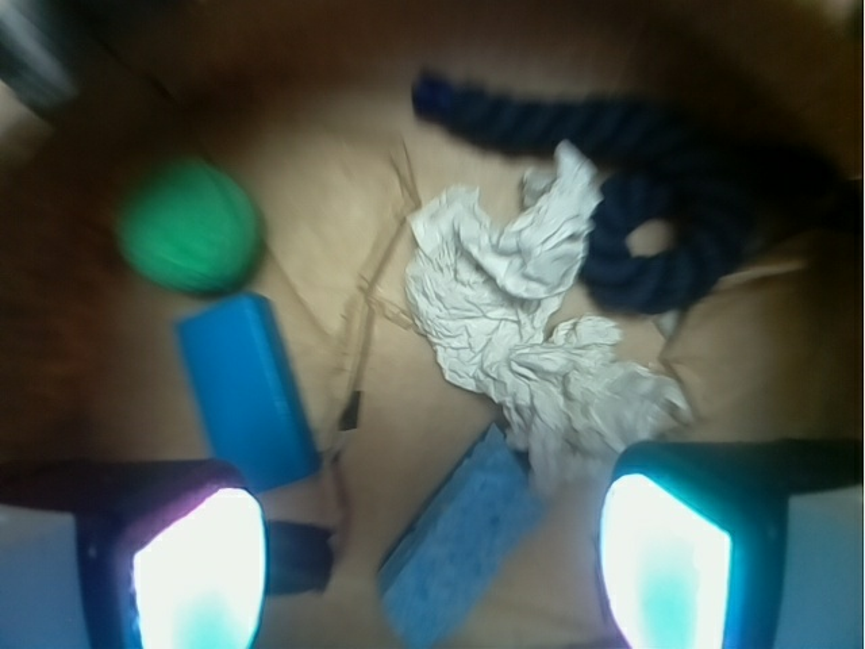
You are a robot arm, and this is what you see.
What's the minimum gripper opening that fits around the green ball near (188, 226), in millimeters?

40 millimeters

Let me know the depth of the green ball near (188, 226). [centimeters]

12.5 centimeters

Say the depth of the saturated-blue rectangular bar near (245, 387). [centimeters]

14.0 centimeters

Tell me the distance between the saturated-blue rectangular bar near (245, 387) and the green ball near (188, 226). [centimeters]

5.1 centimeters

